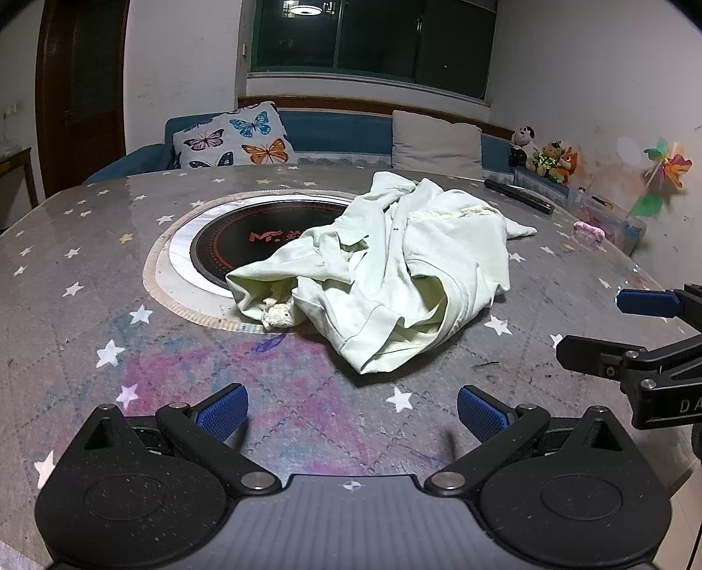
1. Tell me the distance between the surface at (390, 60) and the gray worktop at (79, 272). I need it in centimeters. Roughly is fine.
289 cm.
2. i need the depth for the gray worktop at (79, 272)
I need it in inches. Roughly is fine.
10 in.
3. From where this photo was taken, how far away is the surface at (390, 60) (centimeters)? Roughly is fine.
218 cm.
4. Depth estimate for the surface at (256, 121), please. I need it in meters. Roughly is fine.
1.50 m.
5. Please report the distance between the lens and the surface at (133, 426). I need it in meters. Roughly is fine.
0.08 m.
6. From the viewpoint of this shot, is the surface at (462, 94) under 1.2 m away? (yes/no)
No.
